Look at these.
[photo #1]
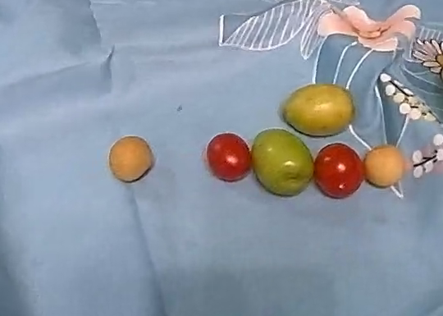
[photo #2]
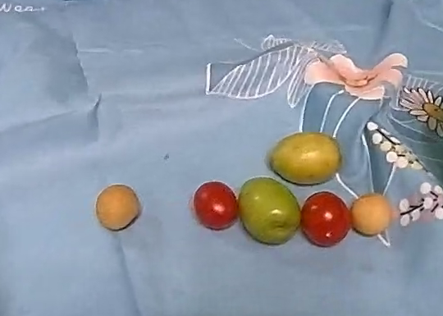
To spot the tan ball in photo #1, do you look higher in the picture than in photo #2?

Yes

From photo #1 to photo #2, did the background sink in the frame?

Yes

